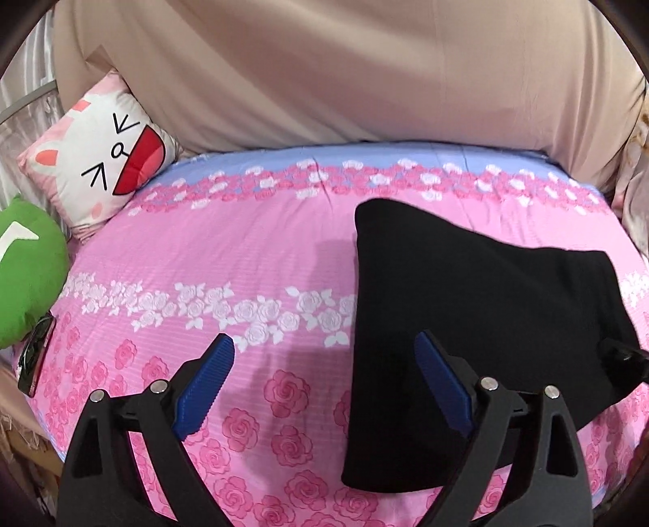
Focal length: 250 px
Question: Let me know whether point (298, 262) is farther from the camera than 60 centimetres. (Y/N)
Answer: N

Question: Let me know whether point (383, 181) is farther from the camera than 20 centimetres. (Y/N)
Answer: Y

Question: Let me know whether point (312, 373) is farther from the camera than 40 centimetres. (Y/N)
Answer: N

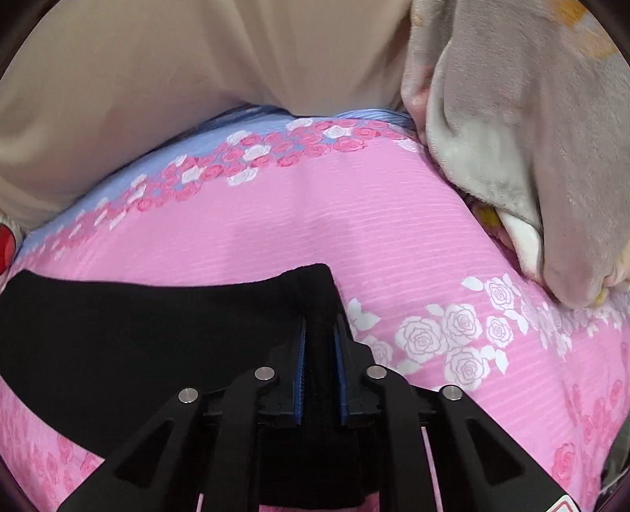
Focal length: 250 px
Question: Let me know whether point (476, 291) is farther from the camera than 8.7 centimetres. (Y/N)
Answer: Y

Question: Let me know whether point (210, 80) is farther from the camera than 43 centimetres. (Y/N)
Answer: N

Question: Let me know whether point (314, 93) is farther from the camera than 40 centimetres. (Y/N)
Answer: N

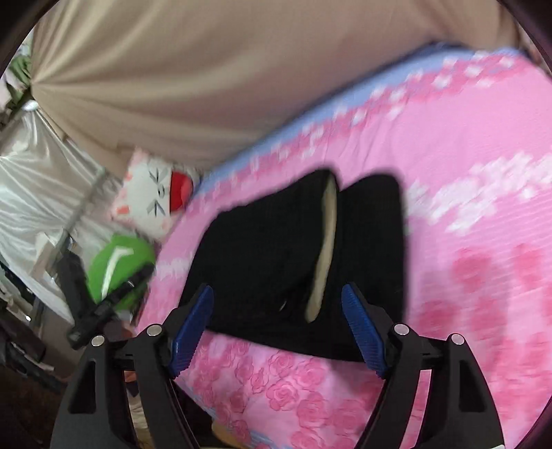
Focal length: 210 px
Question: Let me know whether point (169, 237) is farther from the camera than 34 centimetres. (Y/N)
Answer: Y

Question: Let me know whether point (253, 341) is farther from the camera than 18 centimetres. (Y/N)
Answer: Y

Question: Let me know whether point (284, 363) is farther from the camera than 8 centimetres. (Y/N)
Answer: Y

